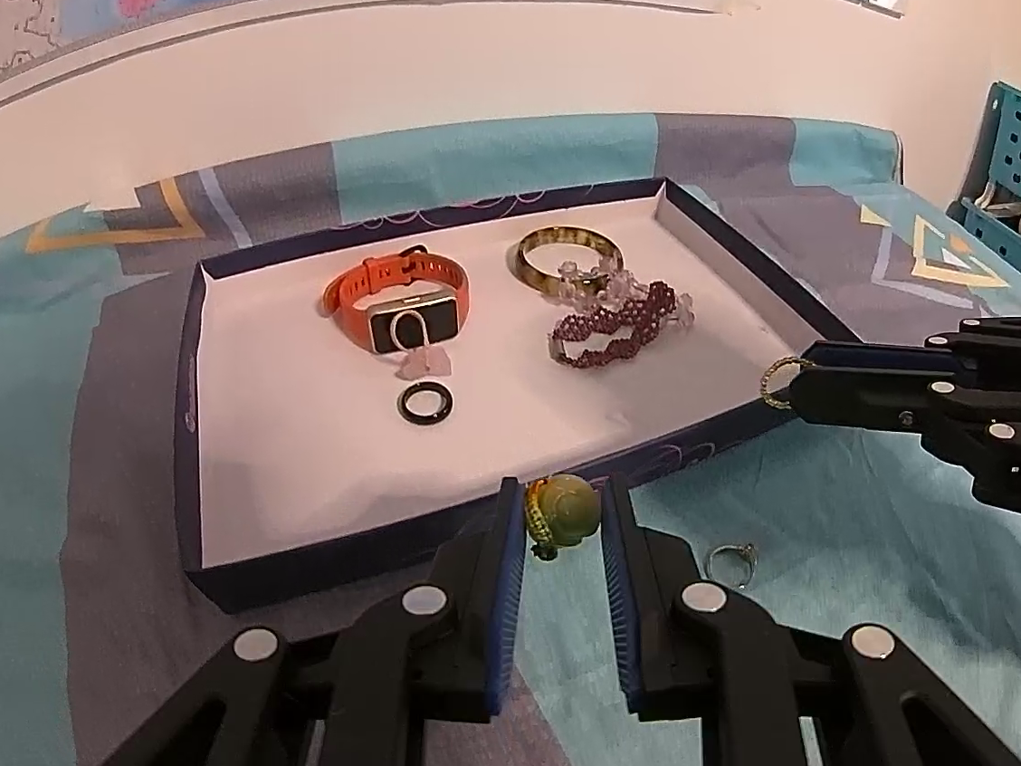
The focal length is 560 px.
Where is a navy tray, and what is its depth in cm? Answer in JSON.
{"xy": [188, 438], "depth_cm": 17.6}
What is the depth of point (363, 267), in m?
0.276
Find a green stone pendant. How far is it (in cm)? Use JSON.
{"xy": [566, 508], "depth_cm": 11.7}
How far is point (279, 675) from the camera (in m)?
0.061
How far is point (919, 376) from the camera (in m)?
0.137
